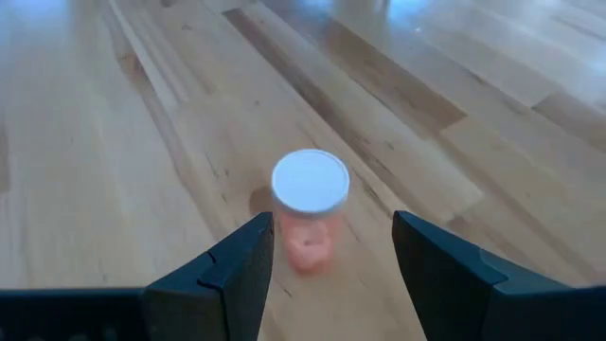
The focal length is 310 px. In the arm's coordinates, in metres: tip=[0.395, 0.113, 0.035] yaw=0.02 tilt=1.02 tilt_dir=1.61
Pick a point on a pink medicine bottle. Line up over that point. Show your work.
Pink medicine bottle: pixel (310, 176)
Where the gripper would land: (339, 223)
Gap right in the image: about -0.010 m
Gap up in the image: about 0.011 m
Image right, in the arm's axes = (cos(yaw), sin(yaw)) = (cos(0.02), sin(0.02)) = (1.000, 0.020)
Image up, in the arm's axes = (-sin(yaw), cos(yaw)) = (-0.020, 1.000)
Move = gap right * image right + gap up * image up = -0.010 * (1.000, 0.020) + 0.011 * (-0.020, 1.000) = (-0.010, 0.011) m
Goal = tip + move = (0.395, 0.113) + (-0.010, 0.011) = (0.385, 0.124) m
Distance to move = sqrt((-0.010)^2 + 0.011^2) = 0.015 m
Lined up already (within 0.02 m)? 0.015 < 0.02, so yes
